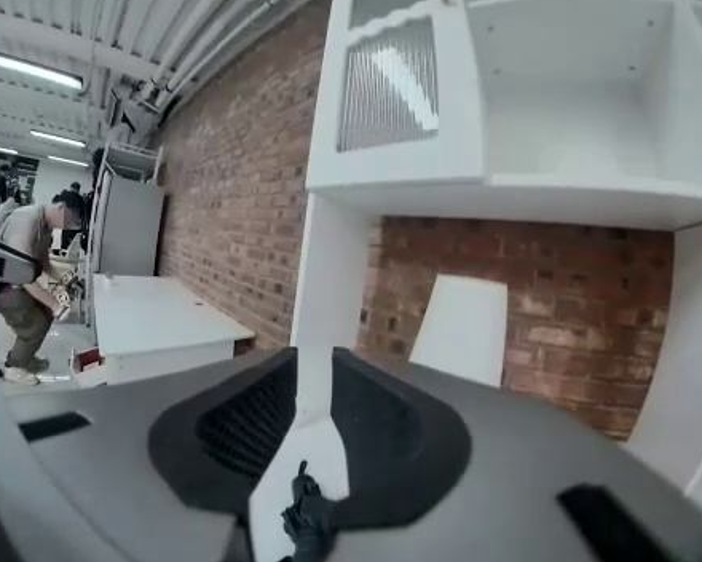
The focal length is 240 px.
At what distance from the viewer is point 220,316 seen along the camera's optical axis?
3.740 feet

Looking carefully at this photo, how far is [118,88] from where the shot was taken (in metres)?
1.540

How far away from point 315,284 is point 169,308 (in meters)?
1.036

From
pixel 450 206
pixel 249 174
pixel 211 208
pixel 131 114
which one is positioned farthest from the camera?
pixel 131 114

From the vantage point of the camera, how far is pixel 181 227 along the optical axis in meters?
1.588

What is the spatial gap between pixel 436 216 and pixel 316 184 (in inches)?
12.00

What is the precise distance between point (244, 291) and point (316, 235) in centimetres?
77.3

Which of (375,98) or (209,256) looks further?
(209,256)

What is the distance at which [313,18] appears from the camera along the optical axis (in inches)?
30.93

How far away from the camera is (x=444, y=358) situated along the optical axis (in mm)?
355

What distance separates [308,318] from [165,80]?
106.10 inches

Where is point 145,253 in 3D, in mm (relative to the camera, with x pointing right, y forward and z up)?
(-1843, 1720, 177)

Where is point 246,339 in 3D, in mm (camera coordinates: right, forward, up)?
(-480, 1077, -287)

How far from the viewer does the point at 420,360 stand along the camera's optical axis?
386mm

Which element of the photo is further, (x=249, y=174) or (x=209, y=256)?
(x=209, y=256)

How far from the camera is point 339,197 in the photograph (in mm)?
450

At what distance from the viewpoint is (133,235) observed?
1.580 meters

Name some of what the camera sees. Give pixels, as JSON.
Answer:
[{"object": "umbrella", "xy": [305, 519]}]
